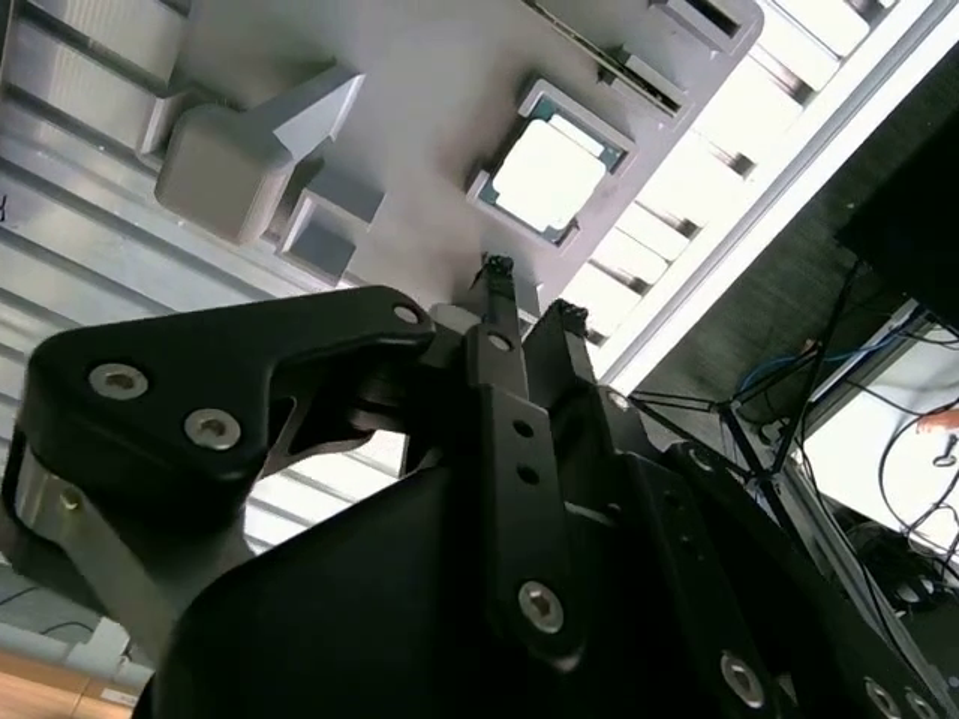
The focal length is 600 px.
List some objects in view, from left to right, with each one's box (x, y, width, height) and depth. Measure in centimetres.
white square block: [491, 120, 116, 112], 27.8 cm
black monitor: [838, 114, 121, 216], 103.6 cm

